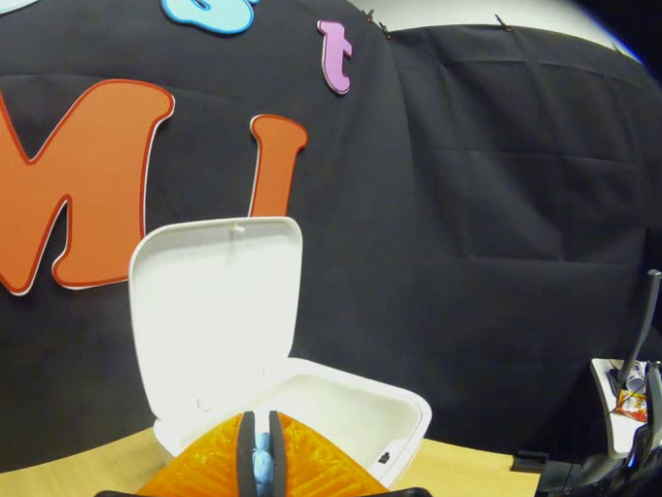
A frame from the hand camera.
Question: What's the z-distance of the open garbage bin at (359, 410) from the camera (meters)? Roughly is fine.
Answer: Approx. 0.34 meters.

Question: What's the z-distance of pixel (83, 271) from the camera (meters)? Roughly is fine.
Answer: Approx. 0.32 meters.

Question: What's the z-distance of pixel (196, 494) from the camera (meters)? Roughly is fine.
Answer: Approx. 0.06 meters.

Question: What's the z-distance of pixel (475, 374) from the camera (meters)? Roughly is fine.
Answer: Approx. 0.76 meters.

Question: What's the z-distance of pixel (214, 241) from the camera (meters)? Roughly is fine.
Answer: Approx. 0.26 meters.

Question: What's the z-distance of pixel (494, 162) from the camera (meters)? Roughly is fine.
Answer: Approx. 0.76 meters.

